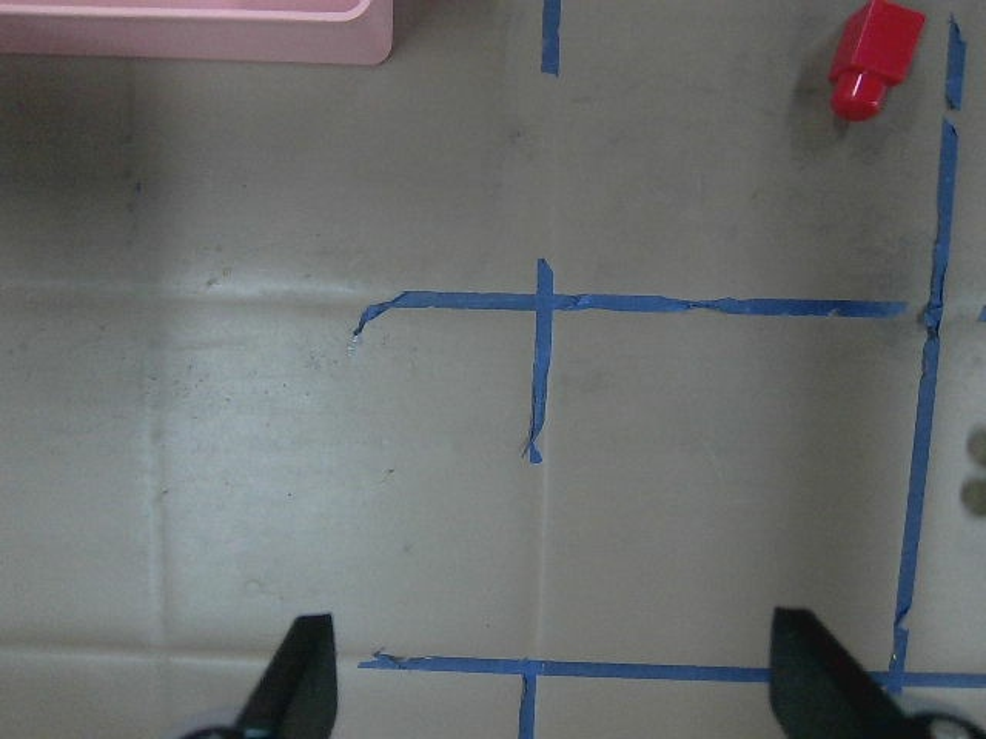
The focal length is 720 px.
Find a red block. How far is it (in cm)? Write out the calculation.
Location: (878, 45)
Endpoints: (838, 50), (907, 74)
Apparent size = sqrt((907 - 838)^2 + (74 - 50)^2) = 73 px
Actual size: about 3.9 cm
Distance = focal length * actual size / apparent size = 720 * 3.9 / 73 = 38.5 cm
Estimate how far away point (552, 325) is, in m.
0.444
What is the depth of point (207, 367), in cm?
45.4
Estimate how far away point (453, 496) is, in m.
0.460
